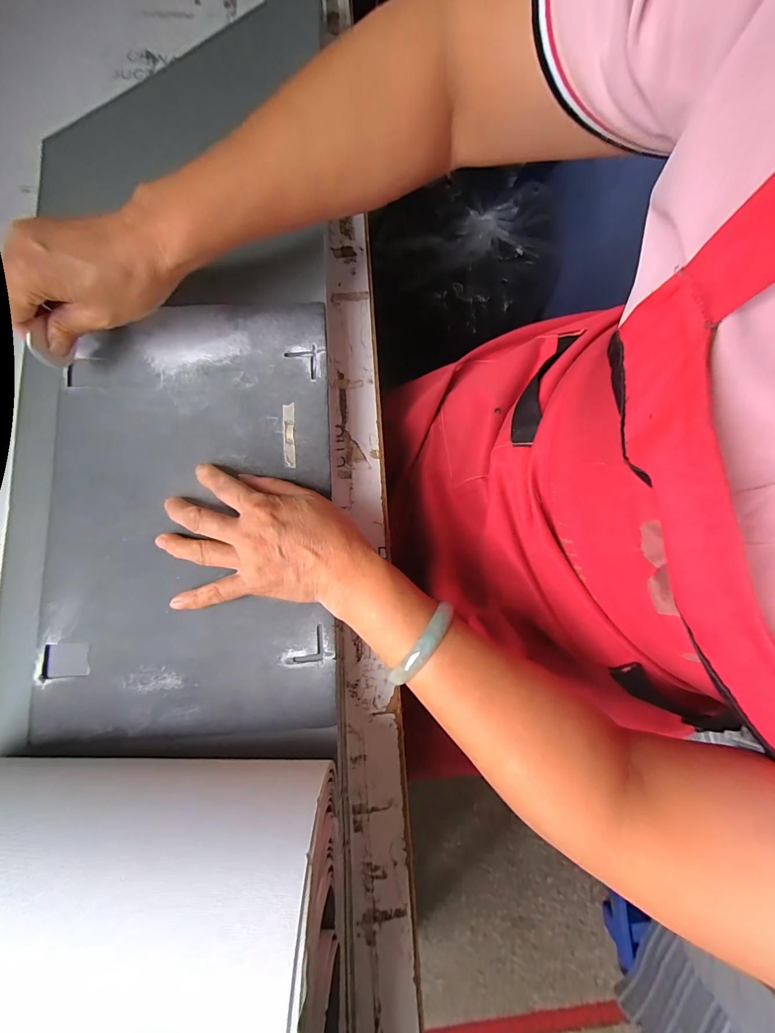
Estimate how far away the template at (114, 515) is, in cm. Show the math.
Edges: (179, 307), (179, 755)
Actual size: about 36.5 cm
Size in the image = 755 - 307 = 448 px
Focal length: about 380 px
Distance from the camera = focal length * actual size / size in the image = 380 * 36.5 / 448 = 31.0 cm
